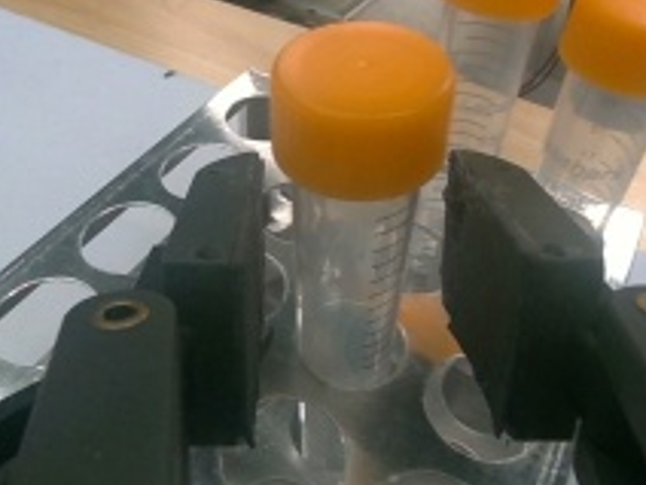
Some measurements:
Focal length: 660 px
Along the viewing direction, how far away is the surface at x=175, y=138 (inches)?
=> 5.9 in
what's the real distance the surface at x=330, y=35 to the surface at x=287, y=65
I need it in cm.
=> 0.7 cm
